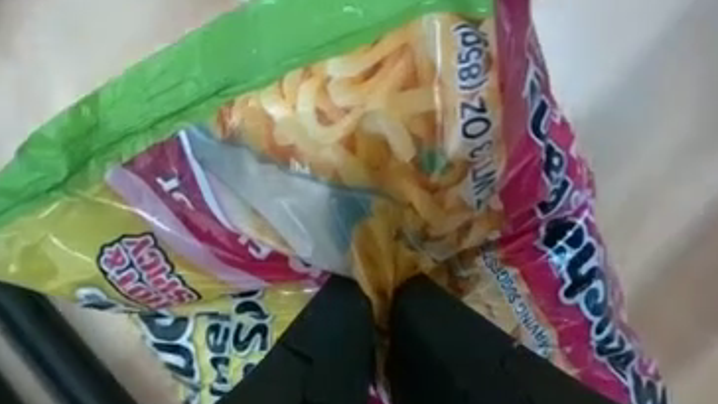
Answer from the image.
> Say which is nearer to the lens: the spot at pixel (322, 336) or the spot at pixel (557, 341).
the spot at pixel (322, 336)
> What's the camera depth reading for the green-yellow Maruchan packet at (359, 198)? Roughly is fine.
10 cm
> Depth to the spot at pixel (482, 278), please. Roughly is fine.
11 cm
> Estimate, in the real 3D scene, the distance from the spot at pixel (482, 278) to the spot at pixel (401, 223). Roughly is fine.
2 cm
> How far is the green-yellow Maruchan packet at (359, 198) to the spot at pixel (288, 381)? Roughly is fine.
4 cm
